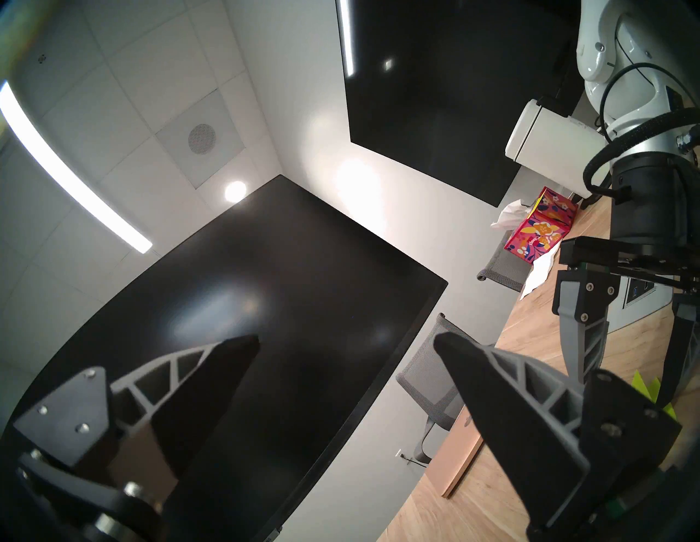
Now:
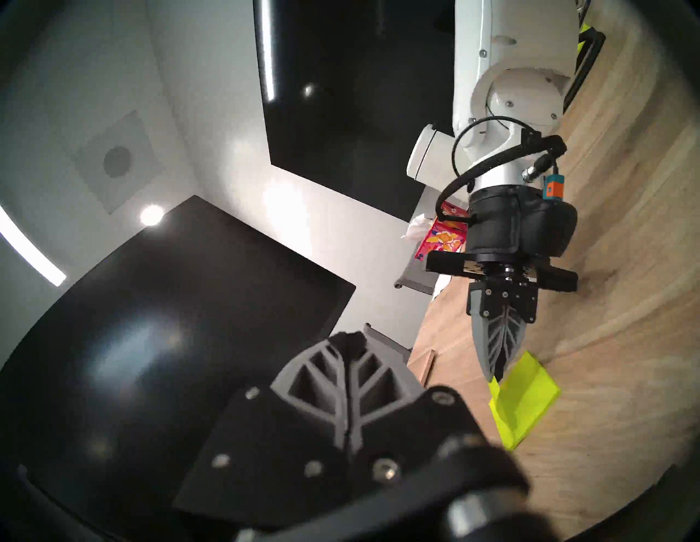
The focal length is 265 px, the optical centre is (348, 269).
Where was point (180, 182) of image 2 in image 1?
[262, 160]
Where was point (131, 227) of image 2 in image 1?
[217, 202]
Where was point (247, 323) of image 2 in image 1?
[329, 310]
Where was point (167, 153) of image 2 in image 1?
[249, 131]
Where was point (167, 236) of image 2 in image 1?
[253, 212]
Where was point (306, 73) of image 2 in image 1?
[385, 44]
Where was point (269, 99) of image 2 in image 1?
[349, 73]
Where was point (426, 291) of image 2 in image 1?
[513, 287]
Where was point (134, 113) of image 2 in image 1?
[217, 91]
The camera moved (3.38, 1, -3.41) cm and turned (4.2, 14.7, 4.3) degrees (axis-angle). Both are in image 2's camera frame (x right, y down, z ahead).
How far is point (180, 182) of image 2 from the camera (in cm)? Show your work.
In image 1: (262, 160)
Lens distortion: too large to triangulate
Depth ~ 228.2 cm
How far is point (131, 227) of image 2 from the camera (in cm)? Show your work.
In image 1: (217, 202)
Lens distortion: too large to triangulate
Depth ~ 200.0 cm
